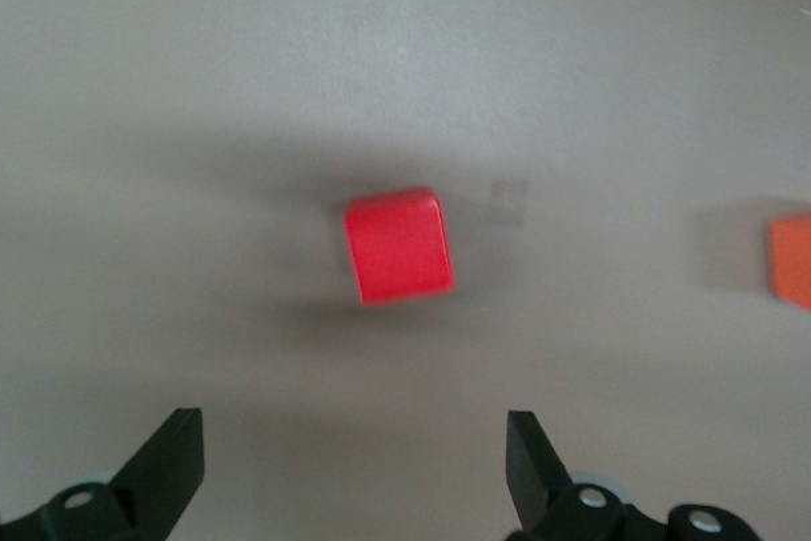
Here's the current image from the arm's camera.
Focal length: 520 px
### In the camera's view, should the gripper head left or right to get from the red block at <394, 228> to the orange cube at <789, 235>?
right

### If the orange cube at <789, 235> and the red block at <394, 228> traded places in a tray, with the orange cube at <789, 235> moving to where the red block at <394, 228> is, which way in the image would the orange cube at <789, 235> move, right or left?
left

